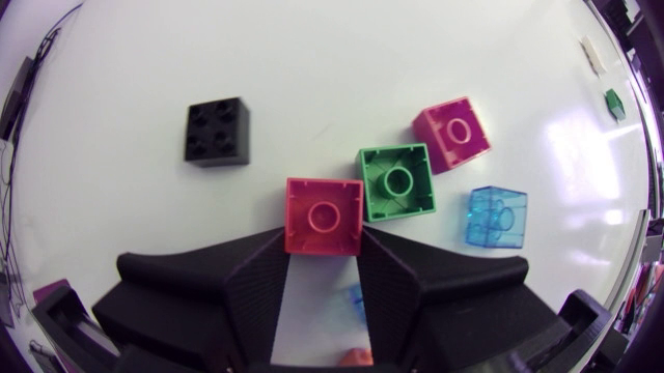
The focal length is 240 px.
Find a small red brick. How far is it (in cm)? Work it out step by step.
Pixel: (324, 217)
Opposite edges: (322, 254), (325, 179)
Size in the image = √((325 - 322)² + (254 - 179)²) = 75 px
Actual size ≈ 3.2 cm
Distance from the camera = focal length · actual size / size in the image = 240 · 3.2 / 75 = 10.2 cm
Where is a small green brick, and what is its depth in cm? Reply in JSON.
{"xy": [396, 180], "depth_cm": 10.7}
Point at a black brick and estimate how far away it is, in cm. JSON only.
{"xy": [219, 133], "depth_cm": 10.4}
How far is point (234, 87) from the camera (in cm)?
13.0
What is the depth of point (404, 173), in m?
0.103
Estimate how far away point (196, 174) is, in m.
0.121
